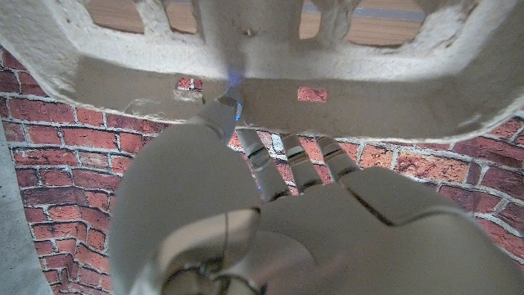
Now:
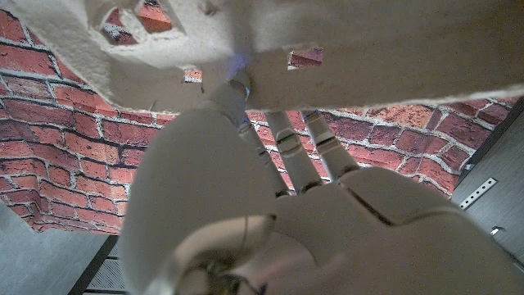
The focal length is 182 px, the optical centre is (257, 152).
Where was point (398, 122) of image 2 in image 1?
[431, 177]
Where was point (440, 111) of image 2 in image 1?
[477, 164]
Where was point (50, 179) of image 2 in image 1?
[87, 243]
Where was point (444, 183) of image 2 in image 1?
[517, 251]
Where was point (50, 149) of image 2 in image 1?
[95, 213]
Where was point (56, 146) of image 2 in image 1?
[101, 209]
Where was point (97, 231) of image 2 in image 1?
out of view
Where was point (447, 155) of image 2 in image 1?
[506, 214]
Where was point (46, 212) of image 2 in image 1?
[73, 279]
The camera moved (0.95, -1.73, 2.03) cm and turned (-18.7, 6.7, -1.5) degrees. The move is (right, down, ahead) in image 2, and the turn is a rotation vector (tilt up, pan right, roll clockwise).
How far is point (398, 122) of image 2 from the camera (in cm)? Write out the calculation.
Same point in image 1: (431, 177)
Lens distortion: small
Without the rotation = (431, 177) rotated by (18.7, -6.7, 1.5) degrees = (395, 121)
Parallax in x = 395 - 398 = -3 px, too small to triangulate
Estimated depth ≈ 53.3 cm
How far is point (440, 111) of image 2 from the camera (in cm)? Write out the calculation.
Same point in image 1: (477, 164)
Lens distortion: small
Without the rotation = (477, 164) rotated by (18.7, -6.7, 1.5) degrees = (436, 111)
Parallax in x = 436 - 440 = -4 px, too small to triangulate
Estimated depth ≈ 52.2 cm
